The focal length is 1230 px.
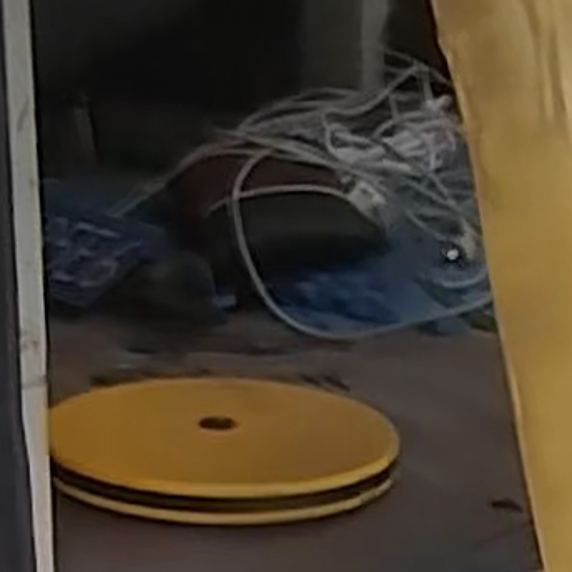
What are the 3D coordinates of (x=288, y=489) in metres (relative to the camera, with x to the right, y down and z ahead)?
(0.002, 0.136, 0.819)

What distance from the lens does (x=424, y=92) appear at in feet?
6.25

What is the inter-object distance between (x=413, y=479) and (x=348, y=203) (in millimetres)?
585

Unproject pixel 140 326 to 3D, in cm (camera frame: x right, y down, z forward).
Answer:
(-15.5, 4.4, 130.7)

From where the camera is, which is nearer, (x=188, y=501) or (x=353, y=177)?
(x=188, y=501)

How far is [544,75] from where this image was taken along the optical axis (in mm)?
228

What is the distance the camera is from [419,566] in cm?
82.0

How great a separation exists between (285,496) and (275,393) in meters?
0.22

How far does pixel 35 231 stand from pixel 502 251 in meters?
0.38

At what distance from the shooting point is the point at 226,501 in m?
0.81

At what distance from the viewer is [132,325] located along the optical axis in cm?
131.3

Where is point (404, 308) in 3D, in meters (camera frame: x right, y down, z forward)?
(0.128, 0.024, 1.324)

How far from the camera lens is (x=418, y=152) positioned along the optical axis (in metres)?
1.70

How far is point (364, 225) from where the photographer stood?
1459 mm

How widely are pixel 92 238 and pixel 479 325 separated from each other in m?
0.49

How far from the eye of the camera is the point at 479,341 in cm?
127.7

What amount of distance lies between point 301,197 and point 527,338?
1230 mm

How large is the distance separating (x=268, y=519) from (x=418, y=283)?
1.912ft

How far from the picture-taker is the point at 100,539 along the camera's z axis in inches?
31.07
